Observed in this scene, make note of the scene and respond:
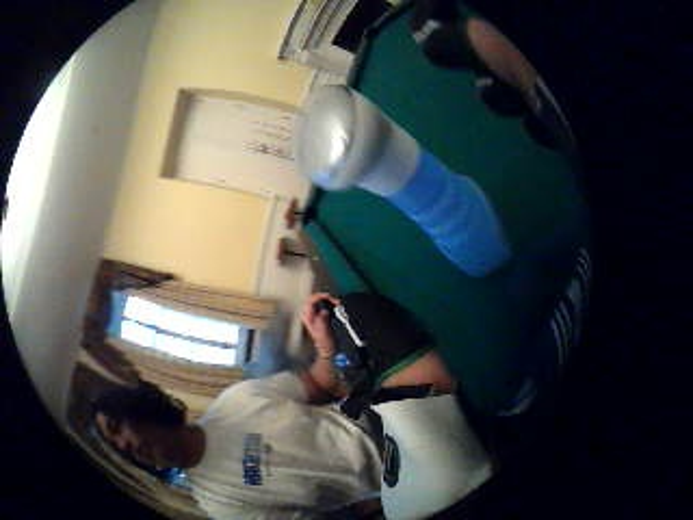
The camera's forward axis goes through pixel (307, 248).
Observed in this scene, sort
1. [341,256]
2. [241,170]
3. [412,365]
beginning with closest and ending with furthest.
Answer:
[412,365] < [341,256] < [241,170]

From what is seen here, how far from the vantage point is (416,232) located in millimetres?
256

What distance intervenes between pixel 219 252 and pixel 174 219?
0.847 m

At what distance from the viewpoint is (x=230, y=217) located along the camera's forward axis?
216.9 cm

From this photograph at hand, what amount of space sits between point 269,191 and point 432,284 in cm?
226.9

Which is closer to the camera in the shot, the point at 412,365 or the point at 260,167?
the point at 412,365

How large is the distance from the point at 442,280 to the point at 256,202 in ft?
7.554

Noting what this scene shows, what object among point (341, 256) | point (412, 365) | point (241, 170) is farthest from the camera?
point (241, 170)

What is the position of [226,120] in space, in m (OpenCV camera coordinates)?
(-1.102, -1.748, 1.768)

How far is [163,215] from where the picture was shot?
1926 millimetres

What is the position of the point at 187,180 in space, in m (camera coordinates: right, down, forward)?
(-1.677, -0.948, 1.917)

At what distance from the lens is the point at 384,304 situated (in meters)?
0.240

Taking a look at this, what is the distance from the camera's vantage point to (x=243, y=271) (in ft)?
7.496

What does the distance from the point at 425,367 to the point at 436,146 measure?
33.6cm

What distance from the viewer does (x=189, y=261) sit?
2099mm

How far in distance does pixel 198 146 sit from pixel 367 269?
263.8cm

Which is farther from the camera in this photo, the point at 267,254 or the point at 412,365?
the point at 267,254

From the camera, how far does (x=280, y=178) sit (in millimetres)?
2189

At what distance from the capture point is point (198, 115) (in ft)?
5.393

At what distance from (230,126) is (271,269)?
2.089 meters

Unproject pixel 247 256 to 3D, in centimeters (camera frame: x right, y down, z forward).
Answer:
(-83.8, 11.3, 228.4)

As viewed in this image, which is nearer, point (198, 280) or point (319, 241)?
point (319, 241)

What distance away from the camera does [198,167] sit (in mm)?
1914
